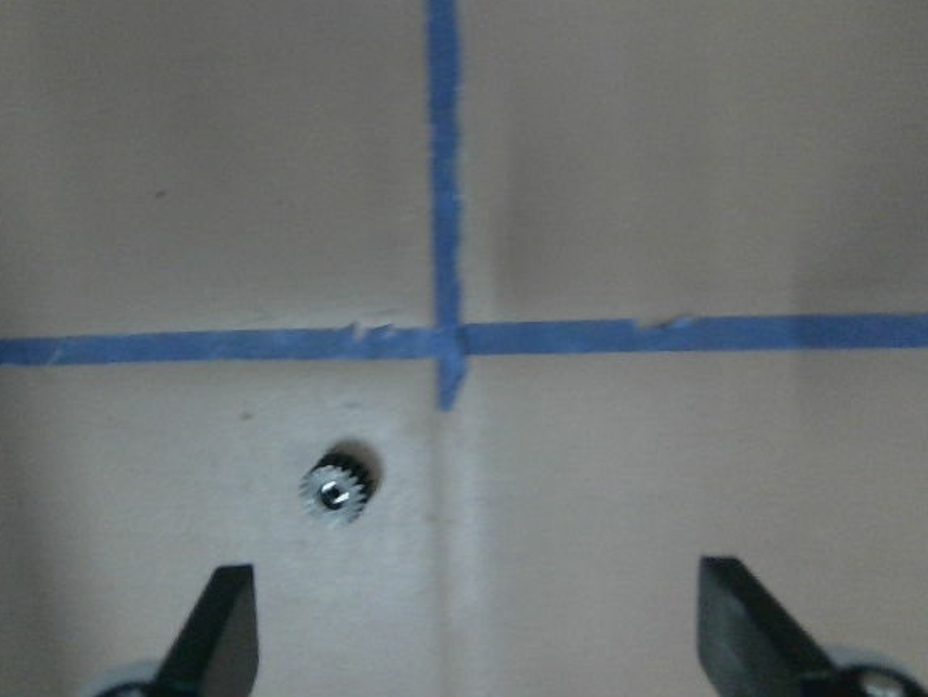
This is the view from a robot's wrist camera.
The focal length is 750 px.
0.057 meters: is the small black toothed bearing gear wider than that?
Answer:
No.
